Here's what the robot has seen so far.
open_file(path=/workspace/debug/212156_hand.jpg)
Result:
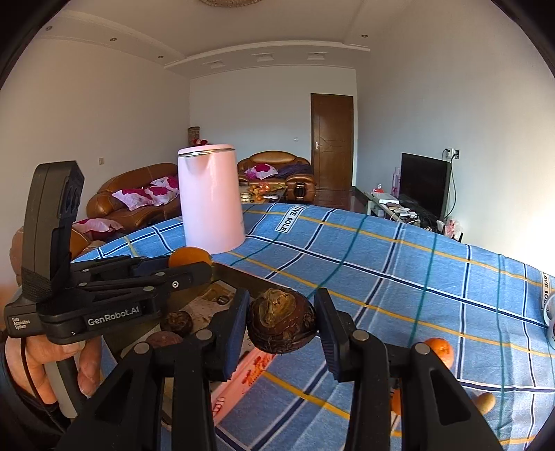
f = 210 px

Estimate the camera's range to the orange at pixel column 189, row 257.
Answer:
Approximately 17.1 cm.
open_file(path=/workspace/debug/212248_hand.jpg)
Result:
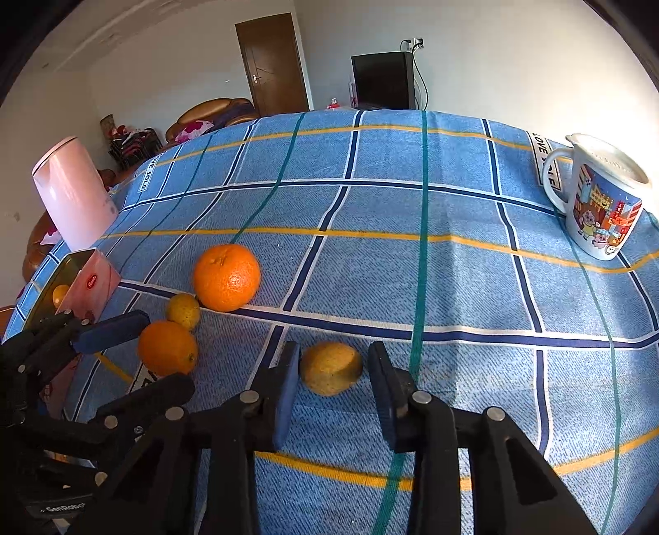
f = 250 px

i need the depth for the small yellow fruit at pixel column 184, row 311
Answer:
Approximately 14.3 cm.
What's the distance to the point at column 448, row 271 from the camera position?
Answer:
Approximately 15.1 cm.
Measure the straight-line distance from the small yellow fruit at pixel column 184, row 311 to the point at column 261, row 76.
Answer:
Approximately 442.7 cm.
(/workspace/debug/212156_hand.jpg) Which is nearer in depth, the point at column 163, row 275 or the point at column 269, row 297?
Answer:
The point at column 269, row 297.
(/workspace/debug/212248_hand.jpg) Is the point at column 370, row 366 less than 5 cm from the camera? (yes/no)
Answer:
No.
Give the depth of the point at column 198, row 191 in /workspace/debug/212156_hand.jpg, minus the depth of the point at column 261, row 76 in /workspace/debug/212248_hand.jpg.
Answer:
-252.5 cm.
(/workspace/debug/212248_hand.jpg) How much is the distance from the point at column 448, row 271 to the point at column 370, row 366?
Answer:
Approximately 8.5 cm.
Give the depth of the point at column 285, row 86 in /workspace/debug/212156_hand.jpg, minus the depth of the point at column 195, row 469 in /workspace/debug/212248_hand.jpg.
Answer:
341.6 cm.
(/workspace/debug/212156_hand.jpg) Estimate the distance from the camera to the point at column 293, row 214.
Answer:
Approximately 48.1 cm.
